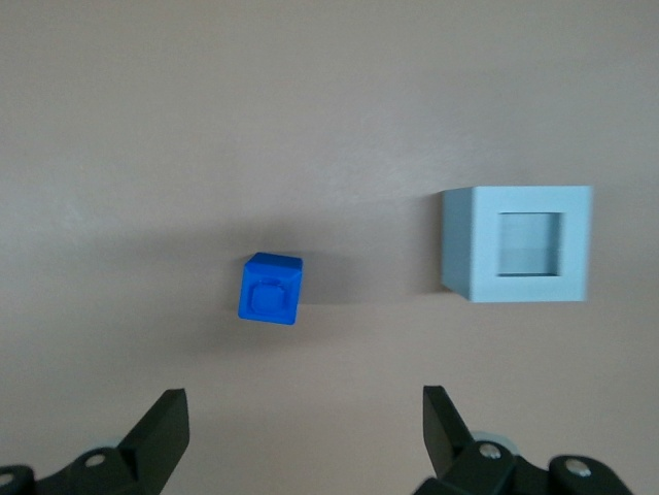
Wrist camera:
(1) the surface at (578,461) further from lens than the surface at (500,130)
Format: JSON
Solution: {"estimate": false}
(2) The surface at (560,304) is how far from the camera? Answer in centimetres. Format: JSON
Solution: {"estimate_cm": 39.6}
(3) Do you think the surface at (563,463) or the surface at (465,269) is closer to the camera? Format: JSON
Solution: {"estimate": "surface at (563,463)"}
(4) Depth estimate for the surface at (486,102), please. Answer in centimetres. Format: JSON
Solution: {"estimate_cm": 37.5}
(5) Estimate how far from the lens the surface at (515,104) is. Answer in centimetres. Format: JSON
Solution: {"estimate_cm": 37.6}
